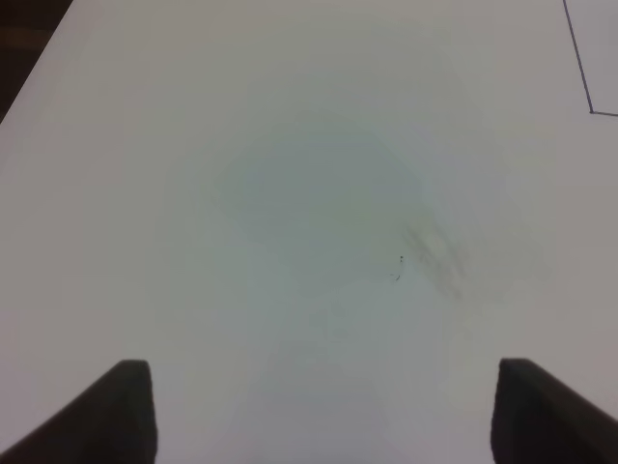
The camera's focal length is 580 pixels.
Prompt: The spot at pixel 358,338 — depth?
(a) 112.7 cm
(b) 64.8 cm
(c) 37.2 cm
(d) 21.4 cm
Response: c

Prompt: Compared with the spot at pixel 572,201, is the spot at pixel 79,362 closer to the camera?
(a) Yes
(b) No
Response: a

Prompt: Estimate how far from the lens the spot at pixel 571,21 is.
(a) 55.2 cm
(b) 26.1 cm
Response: a

